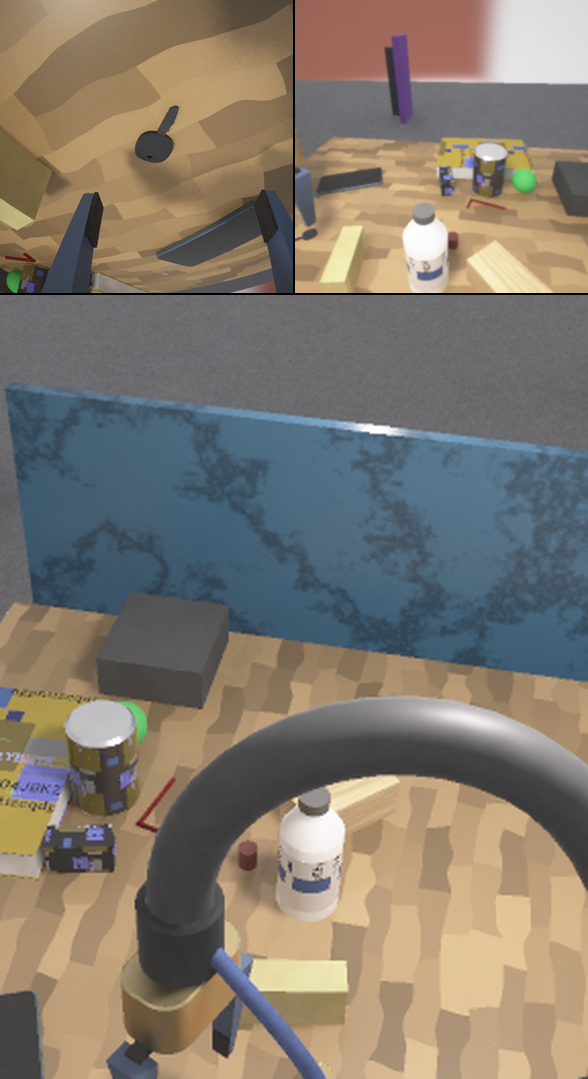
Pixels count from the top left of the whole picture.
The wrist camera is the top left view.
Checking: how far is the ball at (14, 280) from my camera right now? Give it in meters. It's about 0.360 meters away.
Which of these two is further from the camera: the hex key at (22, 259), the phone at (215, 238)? That's the hex key.
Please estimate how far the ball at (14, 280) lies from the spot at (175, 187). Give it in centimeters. 42.9 centimeters or so.
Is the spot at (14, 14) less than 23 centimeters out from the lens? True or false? true
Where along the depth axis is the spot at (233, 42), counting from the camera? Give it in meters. Roughly 0.112 meters.
